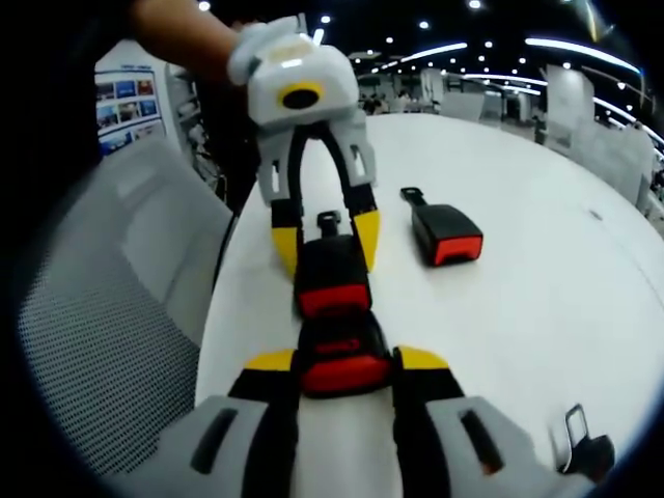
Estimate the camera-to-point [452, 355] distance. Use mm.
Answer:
113 mm
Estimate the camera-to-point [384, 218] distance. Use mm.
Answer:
242 mm
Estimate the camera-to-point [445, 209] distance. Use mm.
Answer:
192 mm
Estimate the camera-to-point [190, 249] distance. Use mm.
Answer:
206 mm
